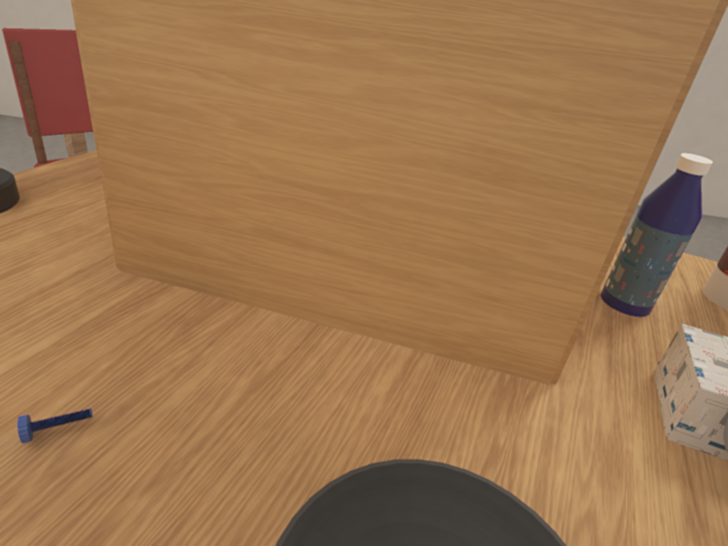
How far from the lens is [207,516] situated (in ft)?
1.05

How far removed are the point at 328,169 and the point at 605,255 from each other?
0.780 ft

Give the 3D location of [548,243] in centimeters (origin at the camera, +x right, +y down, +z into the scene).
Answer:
(15.1, -2.4, 40.0)

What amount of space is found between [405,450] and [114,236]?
372mm

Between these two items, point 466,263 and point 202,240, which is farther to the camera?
point 202,240

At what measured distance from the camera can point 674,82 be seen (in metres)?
0.32

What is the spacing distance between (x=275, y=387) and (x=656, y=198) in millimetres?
451

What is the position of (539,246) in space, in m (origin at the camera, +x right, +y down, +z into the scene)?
(0.144, -0.022, 0.403)

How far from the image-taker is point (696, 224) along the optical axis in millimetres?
530

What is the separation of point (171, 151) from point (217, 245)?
98mm

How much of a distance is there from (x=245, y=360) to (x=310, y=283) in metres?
0.10

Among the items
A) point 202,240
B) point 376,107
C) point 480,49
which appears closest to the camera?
point 480,49

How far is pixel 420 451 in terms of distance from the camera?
385 millimetres

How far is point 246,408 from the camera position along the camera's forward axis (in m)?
0.40

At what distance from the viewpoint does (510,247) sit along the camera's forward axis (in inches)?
16.14

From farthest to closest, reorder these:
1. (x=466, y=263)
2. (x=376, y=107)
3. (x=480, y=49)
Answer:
(x=466, y=263) → (x=376, y=107) → (x=480, y=49)

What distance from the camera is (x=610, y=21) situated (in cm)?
31.7

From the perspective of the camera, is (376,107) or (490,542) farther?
(376,107)

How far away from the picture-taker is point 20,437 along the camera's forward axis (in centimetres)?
34.0

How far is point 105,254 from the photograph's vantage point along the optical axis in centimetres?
56.6

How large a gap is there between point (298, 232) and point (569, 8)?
0.900 feet

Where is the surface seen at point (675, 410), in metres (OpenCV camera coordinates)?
(0.272, 0.120, 0.426)

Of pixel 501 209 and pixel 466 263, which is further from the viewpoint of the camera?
pixel 466 263
